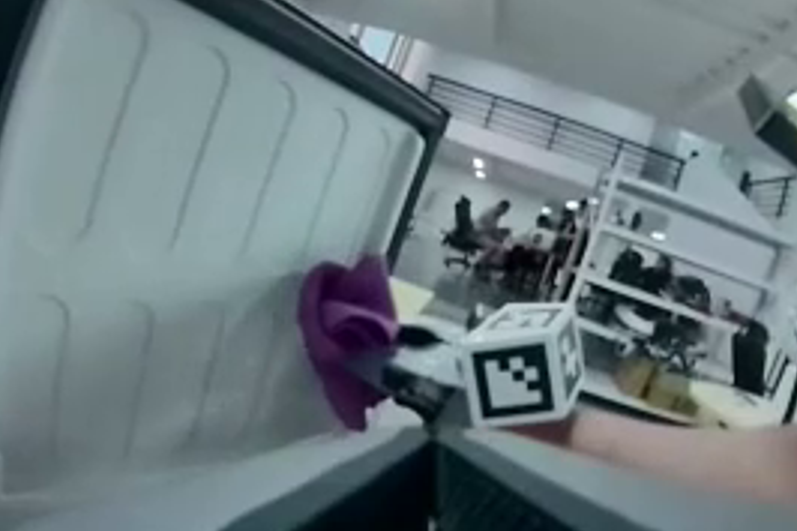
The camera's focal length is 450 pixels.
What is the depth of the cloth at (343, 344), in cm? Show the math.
Real size: about 7.7 cm
Opposite edges: (307, 353), (401, 332)
Size in the image = sqrt((401 - 307)^2 + (353 - 332)^2) = 96 px
Depth = focal length * real size / size in the image = 450 * 7.7 / 96 = 36.1 cm
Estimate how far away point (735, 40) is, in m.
2.497
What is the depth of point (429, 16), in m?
3.748
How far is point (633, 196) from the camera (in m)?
3.349
